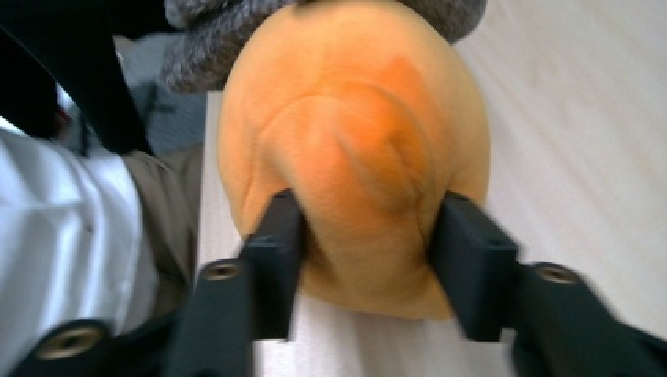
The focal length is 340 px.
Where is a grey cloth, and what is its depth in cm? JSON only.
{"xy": [221, 22], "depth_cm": 13.9}
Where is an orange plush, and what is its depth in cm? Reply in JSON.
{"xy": [353, 120], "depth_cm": 7.9}
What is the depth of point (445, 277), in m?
0.09
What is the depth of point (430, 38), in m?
0.10
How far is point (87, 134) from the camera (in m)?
1.23
